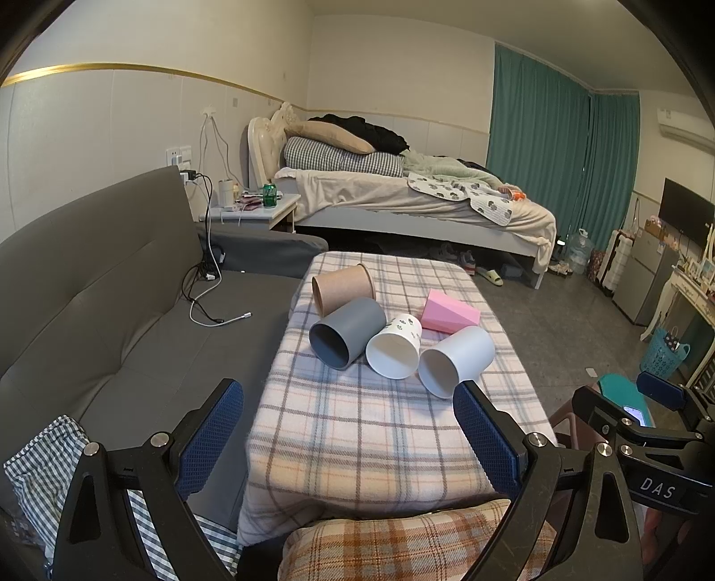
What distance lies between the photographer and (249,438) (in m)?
0.273

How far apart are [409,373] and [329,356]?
4.52 inches

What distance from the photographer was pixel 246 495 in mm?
246

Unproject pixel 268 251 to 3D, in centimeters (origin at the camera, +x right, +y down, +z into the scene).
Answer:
(-29.4, -20.0, 98.6)

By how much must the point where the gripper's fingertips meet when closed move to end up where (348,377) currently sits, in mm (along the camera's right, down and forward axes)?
(2, 64, 234)

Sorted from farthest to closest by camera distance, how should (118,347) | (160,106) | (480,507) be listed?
(160,106)
(118,347)
(480,507)

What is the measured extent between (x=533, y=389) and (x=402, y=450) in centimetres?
23.9

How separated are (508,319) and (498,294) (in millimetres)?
300

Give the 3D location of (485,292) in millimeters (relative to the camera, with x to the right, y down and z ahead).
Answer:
(908, -79, 1650)

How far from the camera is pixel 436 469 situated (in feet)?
0.822

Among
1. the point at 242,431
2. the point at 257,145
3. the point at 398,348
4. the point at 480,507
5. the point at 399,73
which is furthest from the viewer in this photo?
the point at 399,73

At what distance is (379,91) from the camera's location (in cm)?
236.7

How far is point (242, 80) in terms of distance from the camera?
116.3cm

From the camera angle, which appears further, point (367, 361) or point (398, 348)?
point (367, 361)

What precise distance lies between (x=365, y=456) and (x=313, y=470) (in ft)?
0.194

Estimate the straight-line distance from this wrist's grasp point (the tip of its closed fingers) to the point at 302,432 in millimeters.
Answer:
197

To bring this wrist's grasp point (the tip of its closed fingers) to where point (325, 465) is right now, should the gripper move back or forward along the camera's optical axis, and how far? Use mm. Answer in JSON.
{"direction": "forward", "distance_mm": 122}

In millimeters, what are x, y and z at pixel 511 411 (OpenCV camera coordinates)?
(228, 149, 312)

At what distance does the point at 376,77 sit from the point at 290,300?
9.572ft

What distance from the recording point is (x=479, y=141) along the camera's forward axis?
99.58 inches

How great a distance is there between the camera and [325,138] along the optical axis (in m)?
1.662

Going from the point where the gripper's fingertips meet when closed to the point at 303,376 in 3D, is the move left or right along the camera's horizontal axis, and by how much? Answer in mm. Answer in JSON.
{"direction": "left", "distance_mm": 59}

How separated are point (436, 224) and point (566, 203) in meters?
2.848

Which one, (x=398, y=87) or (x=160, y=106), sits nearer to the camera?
(x=160, y=106)

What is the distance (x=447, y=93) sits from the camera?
7.450ft

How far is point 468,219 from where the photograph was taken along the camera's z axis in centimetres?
156.3

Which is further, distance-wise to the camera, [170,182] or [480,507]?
[170,182]
